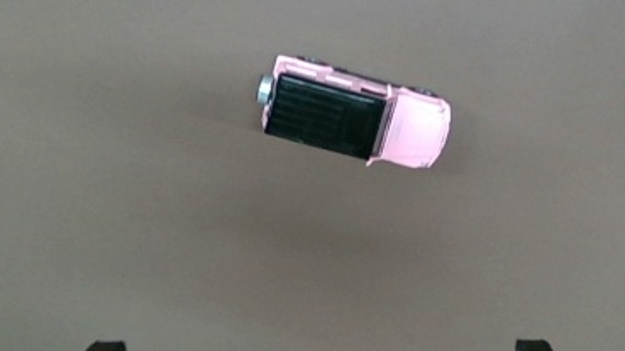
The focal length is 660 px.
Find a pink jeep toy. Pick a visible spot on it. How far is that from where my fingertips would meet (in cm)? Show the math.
Where the fingertips would meet: at (323, 350), depth: about 16.4 cm
Pink jeep toy: at (319, 104), depth: about 42.6 cm
Ahead = object depth - fingertip depth = 42.6 - 16.4 = 26.2 cm
Right of the fingertips: about -1.9 cm
Down from the fingertips: about -6.1 cm
Straight-line distance = sqrt(ahead^2 + right^2 + down^2) = sqrt(26.2^2 + (-1.9)^2 + (-6.1)^2) = 27.0 cm
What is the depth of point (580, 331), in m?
0.508
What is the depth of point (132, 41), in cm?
45.6
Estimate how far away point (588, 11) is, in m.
0.459
